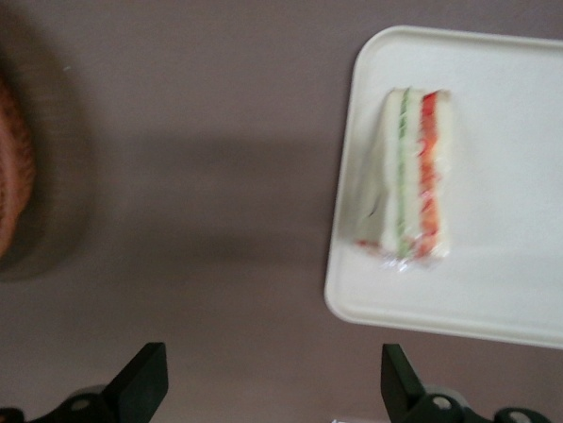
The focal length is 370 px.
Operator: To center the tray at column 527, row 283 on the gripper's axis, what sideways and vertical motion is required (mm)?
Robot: It's 229 mm to the right and 29 mm down.
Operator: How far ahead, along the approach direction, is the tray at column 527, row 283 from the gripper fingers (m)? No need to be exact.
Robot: Roughly 0.18 m.
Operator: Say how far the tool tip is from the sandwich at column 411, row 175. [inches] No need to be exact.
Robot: It measures 7 in.
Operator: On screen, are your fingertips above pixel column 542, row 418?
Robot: Yes.
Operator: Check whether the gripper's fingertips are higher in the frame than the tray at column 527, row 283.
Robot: No.
